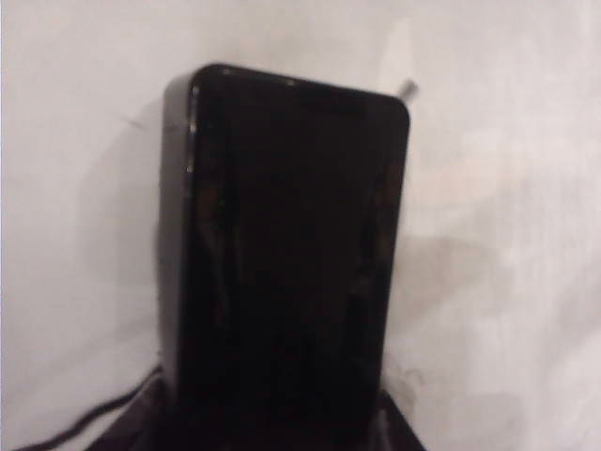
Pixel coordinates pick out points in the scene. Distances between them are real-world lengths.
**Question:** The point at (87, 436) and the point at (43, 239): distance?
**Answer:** Approximately 0.047 meters.

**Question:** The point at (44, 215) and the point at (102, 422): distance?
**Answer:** Approximately 0.049 meters.

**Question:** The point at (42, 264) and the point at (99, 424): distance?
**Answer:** Approximately 0.040 meters.

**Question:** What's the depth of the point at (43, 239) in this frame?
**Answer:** Approximately 0.090 meters.

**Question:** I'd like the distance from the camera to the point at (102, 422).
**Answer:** Approximately 0.100 meters.

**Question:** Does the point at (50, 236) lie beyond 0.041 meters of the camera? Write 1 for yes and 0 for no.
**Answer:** 1

